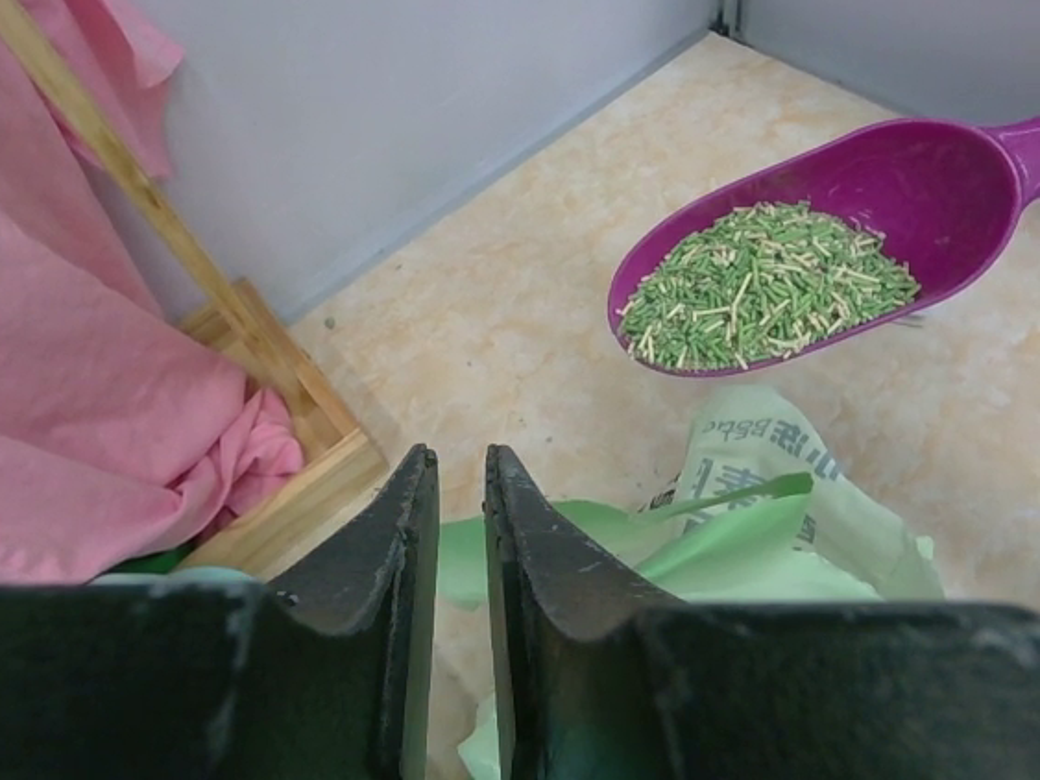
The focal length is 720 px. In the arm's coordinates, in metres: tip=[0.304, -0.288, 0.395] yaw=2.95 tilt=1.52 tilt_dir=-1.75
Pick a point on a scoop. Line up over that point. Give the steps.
Scoop: pixel (943, 185)
Going straight down, the gripper lands at: (607, 761)
Offset right in the picture ≈ 0.141 m
Offset up in the picture ≈ 0.105 m
Picture right, in the arm's axes = (cos(yaw), sin(yaw)) = (cos(2.95), sin(2.95)) = (-0.982, 0.190)
Picture up, in the arm's axes = (-sin(yaw), cos(yaw)) = (-0.190, -0.982)
Move = offset right × picture right + offset up × picture up = 0.141 × (-0.982, 0.190) + 0.105 × (-0.190, -0.982) = (-0.158, -0.076) m
Target = tip + move = (0.304, -0.288) + (-0.158, -0.076) = (0.146, -0.364) m
Length of the move = √((-0.158)² + (-0.076)²) = 0.175 m
Lined up to begin with (within 0.02 m)? 0.175 ≥ 0.02, so no
